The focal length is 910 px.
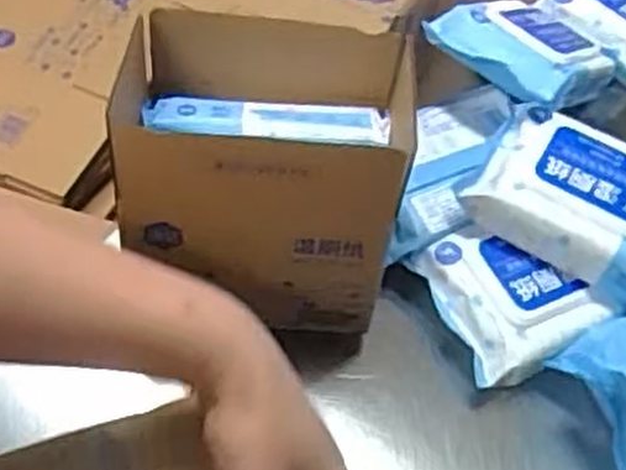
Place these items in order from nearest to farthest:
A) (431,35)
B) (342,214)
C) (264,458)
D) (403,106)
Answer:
(264,458) < (342,214) < (403,106) < (431,35)

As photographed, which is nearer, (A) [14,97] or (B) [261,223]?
(B) [261,223]

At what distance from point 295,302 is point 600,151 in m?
0.226

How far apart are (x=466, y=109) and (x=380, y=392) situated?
0.716ft

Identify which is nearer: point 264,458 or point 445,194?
point 264,458

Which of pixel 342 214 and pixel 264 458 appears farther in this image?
pixel 342 214

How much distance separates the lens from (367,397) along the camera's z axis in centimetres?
62.1

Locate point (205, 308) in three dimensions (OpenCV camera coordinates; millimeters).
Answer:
(-49, 34, 413)

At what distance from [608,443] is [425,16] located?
1.019ft

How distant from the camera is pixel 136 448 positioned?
0.461 metres

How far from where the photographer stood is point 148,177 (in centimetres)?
47.8

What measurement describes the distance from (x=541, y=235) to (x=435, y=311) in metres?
0.084

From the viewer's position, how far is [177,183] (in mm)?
479

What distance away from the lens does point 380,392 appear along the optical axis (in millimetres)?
620

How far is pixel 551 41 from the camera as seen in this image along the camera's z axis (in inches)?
26.50

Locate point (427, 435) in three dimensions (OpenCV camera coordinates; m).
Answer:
(0.077, 0.135, 0.609)

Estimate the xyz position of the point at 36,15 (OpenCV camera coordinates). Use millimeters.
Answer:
(-235, -186, 775)

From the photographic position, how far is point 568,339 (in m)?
0.574

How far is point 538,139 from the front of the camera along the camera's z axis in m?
0.603

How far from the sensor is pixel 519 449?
1.933 feet

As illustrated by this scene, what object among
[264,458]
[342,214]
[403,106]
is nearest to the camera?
[264,458]

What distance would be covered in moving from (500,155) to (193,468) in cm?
29.6

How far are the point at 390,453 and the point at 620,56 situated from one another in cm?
36.9
